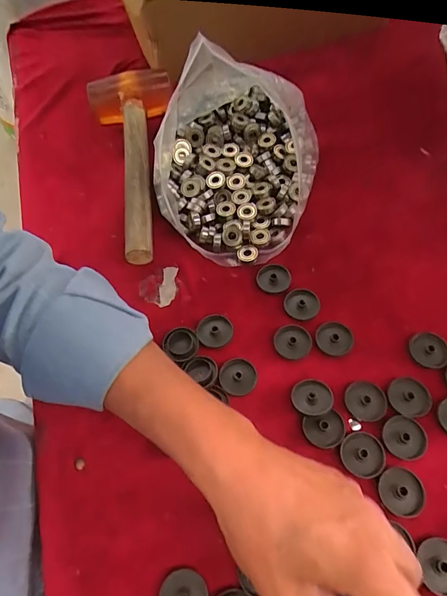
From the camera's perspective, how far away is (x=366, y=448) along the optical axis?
12.23 inches

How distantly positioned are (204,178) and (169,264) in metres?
0.107

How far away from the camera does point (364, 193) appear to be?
460 millimetres

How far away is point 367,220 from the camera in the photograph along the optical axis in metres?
0.435

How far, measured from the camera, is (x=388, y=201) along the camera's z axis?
45.9 centimetres

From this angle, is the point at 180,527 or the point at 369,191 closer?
the point at 180,527

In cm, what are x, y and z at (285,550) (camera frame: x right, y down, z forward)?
(3.1, 12.6, 19.8)

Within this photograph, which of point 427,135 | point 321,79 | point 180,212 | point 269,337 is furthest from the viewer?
point 321,79

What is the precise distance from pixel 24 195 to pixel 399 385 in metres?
0.510

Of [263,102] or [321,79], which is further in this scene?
[321,79]

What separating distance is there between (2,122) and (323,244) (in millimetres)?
1751

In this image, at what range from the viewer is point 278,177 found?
44.4 centimetres

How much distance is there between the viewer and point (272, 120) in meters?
0.465

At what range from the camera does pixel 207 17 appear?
0.355 m

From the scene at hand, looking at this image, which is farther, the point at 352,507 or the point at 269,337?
the point at 269,337

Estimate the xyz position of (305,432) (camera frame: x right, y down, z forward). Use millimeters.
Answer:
(66, 110, 323)

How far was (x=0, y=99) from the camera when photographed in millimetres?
1521

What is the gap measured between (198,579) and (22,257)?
252 millimetres

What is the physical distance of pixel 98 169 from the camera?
459 mm

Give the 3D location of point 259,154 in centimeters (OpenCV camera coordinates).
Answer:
(4.2, -16.4, 45.4)

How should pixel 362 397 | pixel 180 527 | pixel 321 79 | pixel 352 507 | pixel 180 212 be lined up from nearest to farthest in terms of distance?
pixel 352 507, pixel 180 527, pixel 362 397, pixel 180 212, pixel 321 79

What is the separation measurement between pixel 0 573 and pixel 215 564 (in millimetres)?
145

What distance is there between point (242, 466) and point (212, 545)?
0.119 meters
